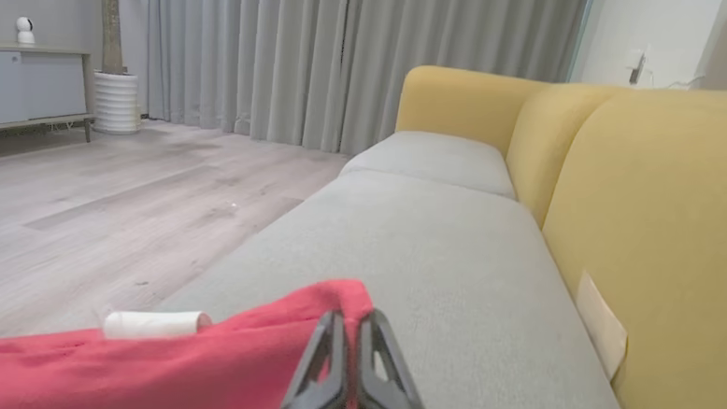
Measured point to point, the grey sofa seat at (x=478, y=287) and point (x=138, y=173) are 2.1 m apart.
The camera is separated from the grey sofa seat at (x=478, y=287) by 0.7 m.
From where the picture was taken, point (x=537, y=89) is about 2.4 m away.
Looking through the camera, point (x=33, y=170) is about 2.1 m away.
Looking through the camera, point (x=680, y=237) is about 0.5 m away.
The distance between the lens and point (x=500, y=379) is 0.5 m.
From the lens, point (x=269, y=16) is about 3.5 m away.
